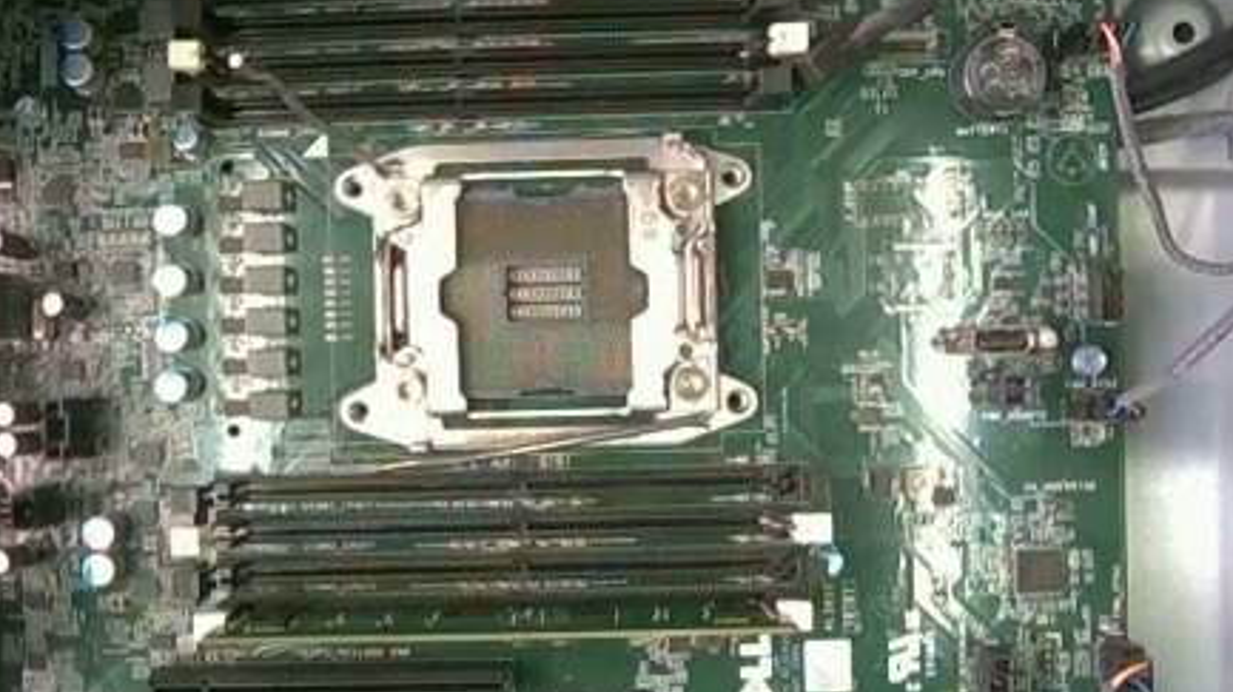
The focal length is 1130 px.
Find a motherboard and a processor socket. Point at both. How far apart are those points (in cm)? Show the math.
Motherboard: pixel (468, 343), depth ≈ 27.8 cm
Processor socket: pixel (545, 269), depth ≈ 27.8 cm
Gap in the image plane ≈ 2.6 cm
Depth gap = 27.8 - 27.8 = 0.0 cm
Total distance = sqrt(gap in the image plane^2 + depth gap^2) = sqrt(2.6^2 + 0.0^2) = 2.6 cm
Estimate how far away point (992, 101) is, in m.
0.273
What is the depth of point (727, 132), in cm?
28.0
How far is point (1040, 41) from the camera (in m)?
0.278
